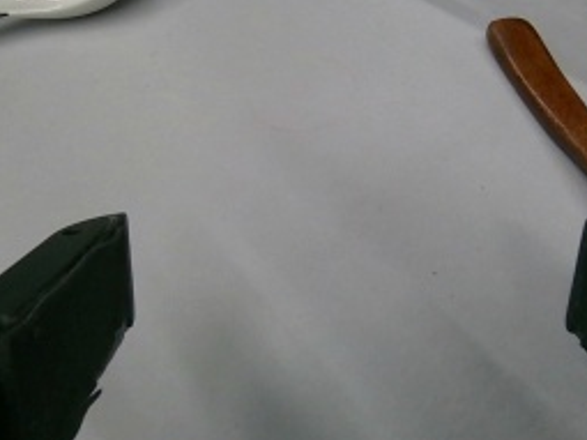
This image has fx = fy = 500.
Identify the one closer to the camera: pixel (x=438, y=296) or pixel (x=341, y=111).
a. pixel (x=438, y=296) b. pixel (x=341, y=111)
a.
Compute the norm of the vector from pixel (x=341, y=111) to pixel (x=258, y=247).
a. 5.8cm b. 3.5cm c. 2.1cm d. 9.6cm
a.
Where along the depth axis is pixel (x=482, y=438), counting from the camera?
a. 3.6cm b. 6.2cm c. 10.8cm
c.
